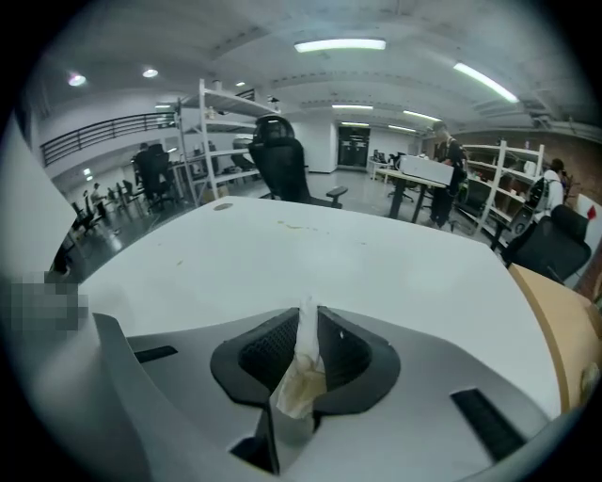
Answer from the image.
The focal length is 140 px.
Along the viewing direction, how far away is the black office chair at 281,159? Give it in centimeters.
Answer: 72.4 cm.
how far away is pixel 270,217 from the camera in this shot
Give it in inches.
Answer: 11.7 in.
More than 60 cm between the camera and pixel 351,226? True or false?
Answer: False.
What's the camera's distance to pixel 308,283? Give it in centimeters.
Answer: 15.3 cm.
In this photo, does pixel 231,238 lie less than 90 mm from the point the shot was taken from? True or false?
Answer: False.
